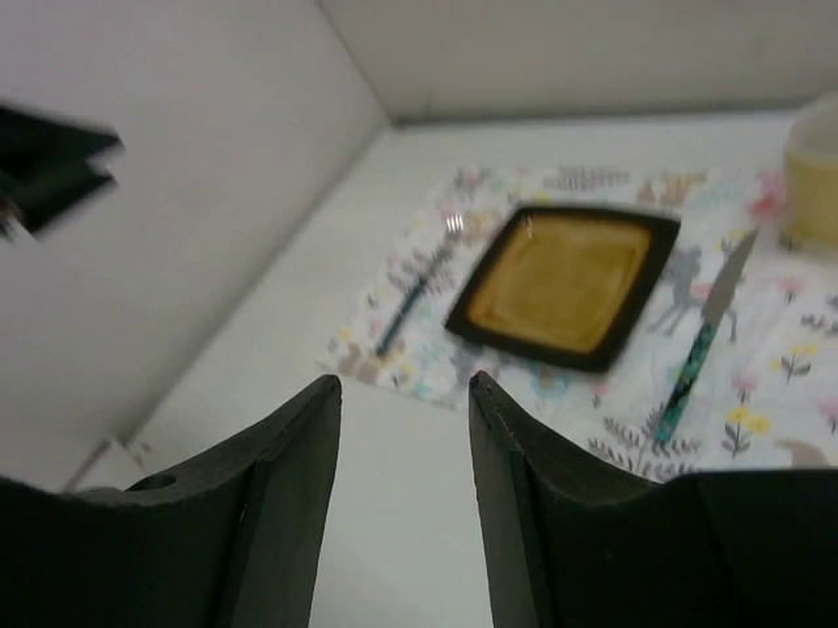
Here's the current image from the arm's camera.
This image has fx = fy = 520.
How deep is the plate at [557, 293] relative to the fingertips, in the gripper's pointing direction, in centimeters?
28.2 cm.
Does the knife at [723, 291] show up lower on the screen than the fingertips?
No.
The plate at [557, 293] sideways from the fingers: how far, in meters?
Right 0.147 m.
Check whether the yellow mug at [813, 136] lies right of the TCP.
Yes.
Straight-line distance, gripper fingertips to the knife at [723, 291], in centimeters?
41.1 cm.
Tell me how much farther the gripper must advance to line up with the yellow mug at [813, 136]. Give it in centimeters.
28.8 cm.
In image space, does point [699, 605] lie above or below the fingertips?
Below.
